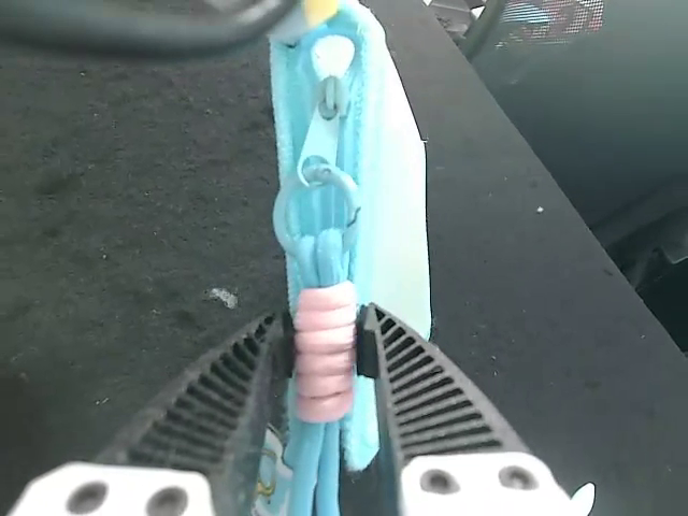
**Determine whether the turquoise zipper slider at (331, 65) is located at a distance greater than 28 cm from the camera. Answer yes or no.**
No.

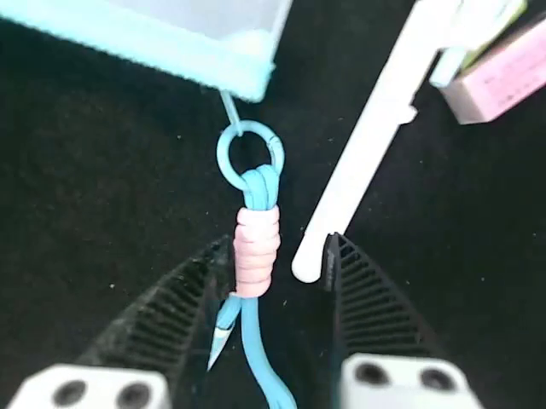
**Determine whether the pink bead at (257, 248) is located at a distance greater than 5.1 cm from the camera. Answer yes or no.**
Yes.

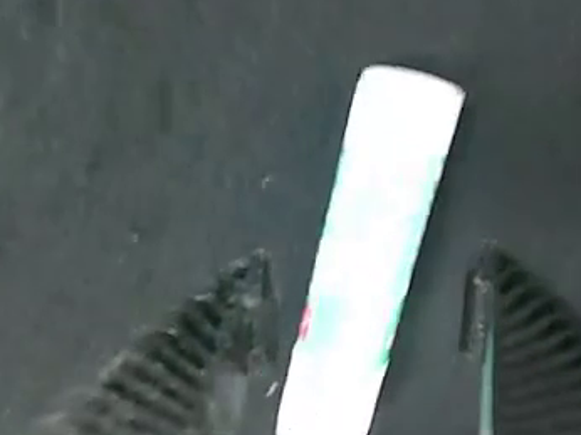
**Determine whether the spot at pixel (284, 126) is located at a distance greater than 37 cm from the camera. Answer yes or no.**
No.

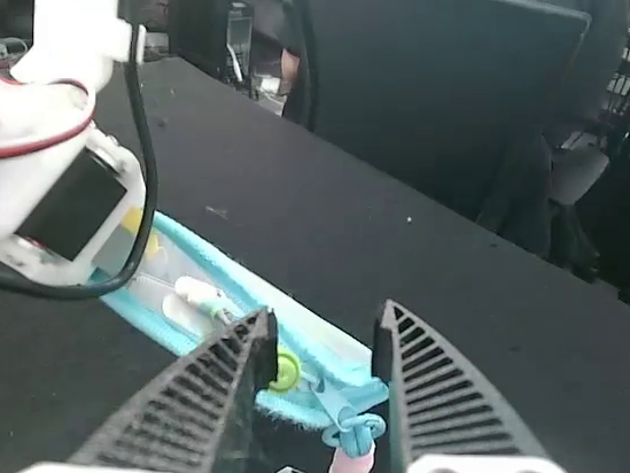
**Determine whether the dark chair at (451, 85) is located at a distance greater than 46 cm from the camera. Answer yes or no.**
Yes.

